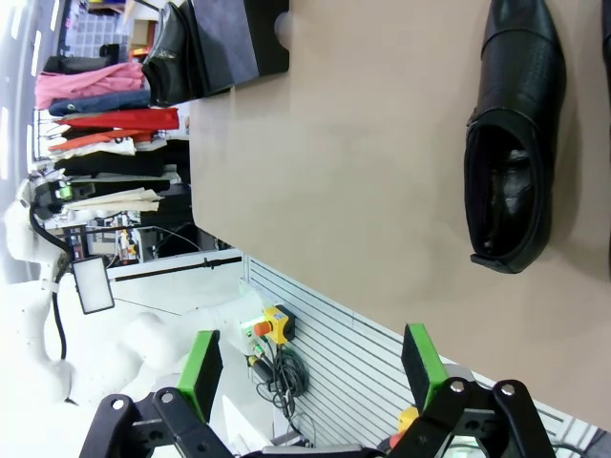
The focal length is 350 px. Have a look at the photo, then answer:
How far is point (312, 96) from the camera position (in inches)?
20.54

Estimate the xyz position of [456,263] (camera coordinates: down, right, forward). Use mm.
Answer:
(33, 169, 363)

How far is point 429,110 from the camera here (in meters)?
0.363

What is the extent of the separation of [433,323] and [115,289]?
111.9 centimetres

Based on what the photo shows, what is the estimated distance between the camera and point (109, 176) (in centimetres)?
178.5

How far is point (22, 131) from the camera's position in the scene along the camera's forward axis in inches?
180.42

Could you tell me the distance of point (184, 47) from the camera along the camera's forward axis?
671mm

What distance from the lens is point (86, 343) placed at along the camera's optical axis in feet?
3.207

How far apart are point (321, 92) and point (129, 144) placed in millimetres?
1629

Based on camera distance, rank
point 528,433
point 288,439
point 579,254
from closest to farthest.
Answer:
point 528,433, point 579,254, point 288,439

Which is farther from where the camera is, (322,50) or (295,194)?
(295,194)

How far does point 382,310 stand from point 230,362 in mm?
907

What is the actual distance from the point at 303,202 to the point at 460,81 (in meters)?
0.331

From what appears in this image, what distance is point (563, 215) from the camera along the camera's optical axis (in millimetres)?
258

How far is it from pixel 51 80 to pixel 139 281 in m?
1.361

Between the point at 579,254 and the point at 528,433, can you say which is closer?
the point at 528,433

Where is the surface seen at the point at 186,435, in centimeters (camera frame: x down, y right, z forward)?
(5.4, -3.2, 7.9)

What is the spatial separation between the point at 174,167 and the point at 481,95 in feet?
6.644

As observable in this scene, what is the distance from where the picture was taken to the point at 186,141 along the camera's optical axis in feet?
6.855

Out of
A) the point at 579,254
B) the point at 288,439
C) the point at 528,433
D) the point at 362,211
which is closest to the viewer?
the point at 528,433

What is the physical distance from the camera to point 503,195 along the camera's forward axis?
0.903 feet

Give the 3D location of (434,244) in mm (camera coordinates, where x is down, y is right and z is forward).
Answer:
(12, 150, 385)

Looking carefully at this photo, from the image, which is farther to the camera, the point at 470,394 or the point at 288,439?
the point at 288,439
